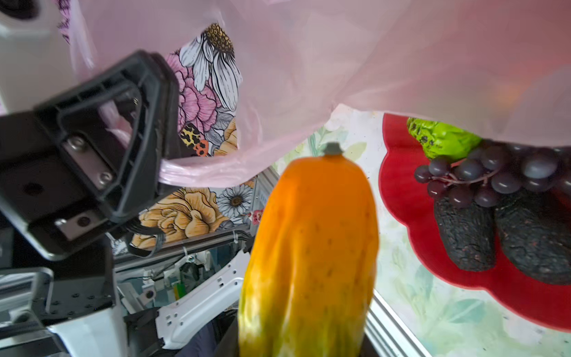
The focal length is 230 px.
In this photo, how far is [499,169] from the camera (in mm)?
183

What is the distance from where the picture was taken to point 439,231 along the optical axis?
23.2 cm

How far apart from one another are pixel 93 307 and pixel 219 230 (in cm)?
52.4

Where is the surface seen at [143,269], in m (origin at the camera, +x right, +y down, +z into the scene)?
(-0.486, 0.295, 0.793)

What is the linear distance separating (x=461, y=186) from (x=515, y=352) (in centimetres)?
18.9

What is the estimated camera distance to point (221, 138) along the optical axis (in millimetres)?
616

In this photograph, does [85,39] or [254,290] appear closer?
[254,290]

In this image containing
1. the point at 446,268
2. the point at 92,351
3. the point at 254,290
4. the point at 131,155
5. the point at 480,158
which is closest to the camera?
the point at 254,290

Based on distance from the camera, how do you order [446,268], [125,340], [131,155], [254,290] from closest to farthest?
[254,290], [131,155], [446,268], [125,340]

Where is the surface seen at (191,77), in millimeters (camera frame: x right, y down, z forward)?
(-199, -199, 513)

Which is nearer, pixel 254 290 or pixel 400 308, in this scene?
pixel 254 290

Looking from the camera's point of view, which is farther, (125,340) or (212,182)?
(125,340)

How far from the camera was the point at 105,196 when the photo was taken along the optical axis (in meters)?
0.131

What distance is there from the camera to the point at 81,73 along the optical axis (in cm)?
12.9

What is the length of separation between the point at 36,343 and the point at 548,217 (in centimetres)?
88.9

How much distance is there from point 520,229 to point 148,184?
27.4 cm

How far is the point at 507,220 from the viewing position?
187mm

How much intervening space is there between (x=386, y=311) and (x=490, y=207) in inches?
9.72

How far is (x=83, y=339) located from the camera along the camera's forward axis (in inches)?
10.63

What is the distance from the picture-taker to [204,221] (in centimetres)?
72.7

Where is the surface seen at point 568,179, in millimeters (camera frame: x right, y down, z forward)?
(202, 0, 156)

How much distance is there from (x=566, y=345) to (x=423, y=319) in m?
0.139

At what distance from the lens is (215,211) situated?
726 mm
